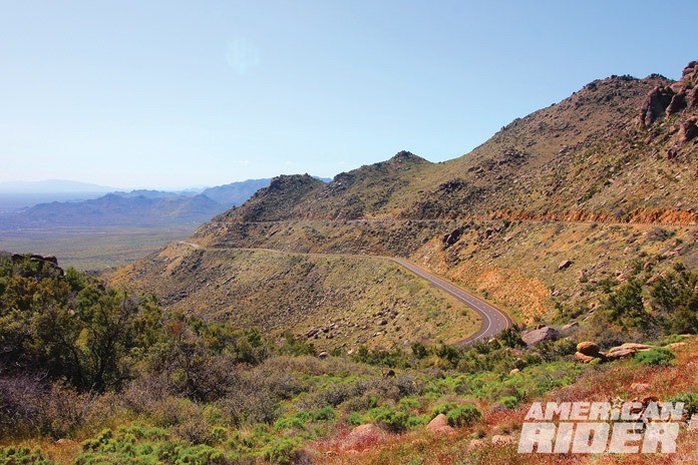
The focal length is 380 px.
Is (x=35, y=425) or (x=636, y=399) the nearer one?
(x=636, y=399)

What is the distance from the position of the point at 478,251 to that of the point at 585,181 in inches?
715

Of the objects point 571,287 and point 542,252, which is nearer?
point 571,287

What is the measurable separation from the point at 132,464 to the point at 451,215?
2849 inches

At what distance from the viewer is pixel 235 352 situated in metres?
28.4

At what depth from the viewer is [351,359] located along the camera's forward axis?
33500mm

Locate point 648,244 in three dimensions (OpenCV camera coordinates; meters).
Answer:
(27.24, 1.05, 34.12)

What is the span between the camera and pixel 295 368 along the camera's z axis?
23.9 metres

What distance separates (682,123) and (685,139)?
4432 mm

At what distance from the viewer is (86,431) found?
41.2ft

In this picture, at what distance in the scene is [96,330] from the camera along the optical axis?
1936 centimetres

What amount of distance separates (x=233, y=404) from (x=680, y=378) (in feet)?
49.9

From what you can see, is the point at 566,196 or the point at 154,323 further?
the point at 566,196

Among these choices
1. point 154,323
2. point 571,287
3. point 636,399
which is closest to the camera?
point 636,399

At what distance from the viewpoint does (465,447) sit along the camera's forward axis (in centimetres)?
909

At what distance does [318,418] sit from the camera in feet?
48.9

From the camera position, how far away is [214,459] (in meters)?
10.3

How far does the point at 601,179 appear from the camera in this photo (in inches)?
2069

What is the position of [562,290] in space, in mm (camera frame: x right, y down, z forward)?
(21202, 5737, 37312)

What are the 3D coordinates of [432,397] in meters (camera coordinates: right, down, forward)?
(3.51, 6.92, 15.74)

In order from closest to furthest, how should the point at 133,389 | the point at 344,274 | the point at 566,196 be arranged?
the point at 133,389
the point at 566,196
the point at 344,274

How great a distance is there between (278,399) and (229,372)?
128 inches

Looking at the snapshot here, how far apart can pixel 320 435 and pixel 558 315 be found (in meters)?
27.3
